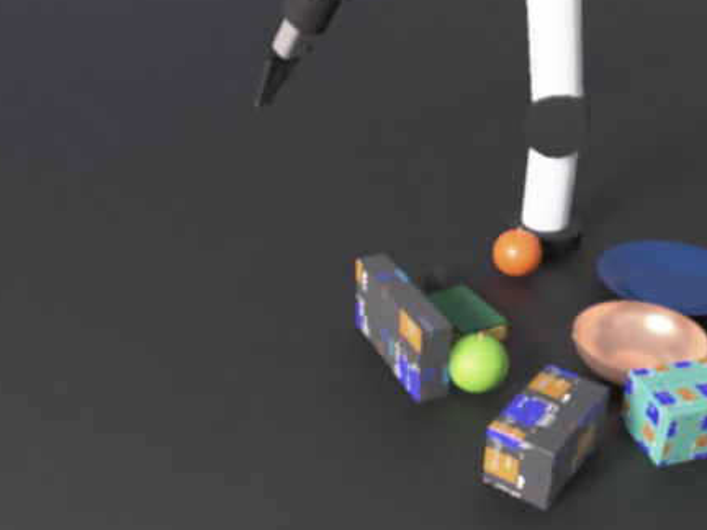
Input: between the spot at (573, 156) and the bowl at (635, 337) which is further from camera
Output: the spot at (573, 156)
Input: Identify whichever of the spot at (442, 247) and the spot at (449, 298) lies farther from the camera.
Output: the spot at (442, 247)
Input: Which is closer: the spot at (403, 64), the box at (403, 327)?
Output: the box at (403, 327)
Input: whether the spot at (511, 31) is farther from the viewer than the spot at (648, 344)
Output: yep
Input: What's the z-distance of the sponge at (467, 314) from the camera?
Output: 1036 mm
